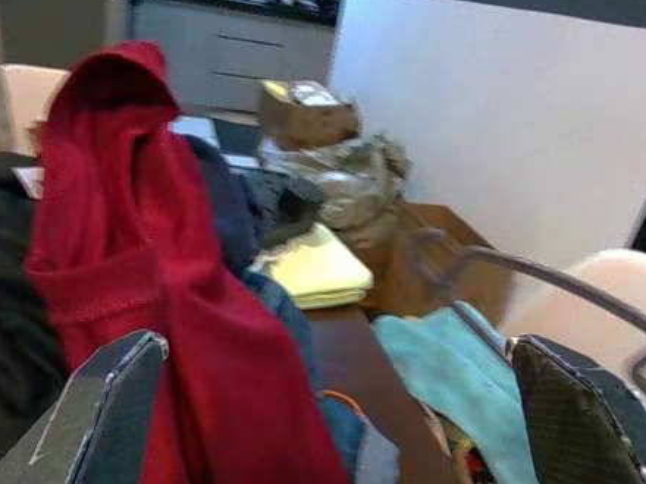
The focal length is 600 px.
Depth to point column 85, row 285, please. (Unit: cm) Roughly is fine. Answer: 25
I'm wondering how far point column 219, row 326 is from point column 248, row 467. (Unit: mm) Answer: 68
